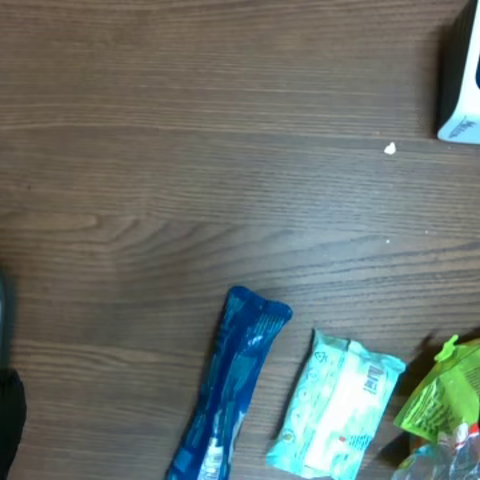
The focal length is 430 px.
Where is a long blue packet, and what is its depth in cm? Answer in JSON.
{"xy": [258, 318], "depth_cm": 37.7}
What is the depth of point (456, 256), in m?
0.409
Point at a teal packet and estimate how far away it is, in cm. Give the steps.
Position in the image: (348, 378)
Endpoints: (293, 395), (376, 428)
Size in the image = √((376 - 293)² + (428 - 395)²) = 89 px
True size ≈ 7.5 cm
Depth = focal length · true size / size in the image = 430 · 7.5 / 89 = 36.2 cm
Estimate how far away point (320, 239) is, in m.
0.412
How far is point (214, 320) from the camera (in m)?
0.409
